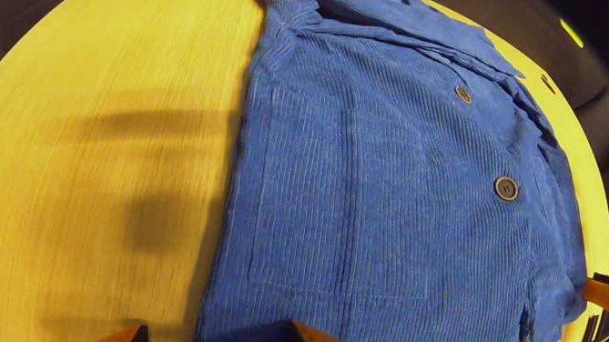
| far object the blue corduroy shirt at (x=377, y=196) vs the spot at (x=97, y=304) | The blue corduroy shirt at (x=377, y=196) |
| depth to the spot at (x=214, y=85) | 20.7 centimetres |
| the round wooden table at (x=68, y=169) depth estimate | 15.3 centimetres |
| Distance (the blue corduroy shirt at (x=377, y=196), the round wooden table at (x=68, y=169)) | 20.9 centimetres |
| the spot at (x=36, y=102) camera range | 17.6 centimetres |
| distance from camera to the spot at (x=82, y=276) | 12.3 centimetres |
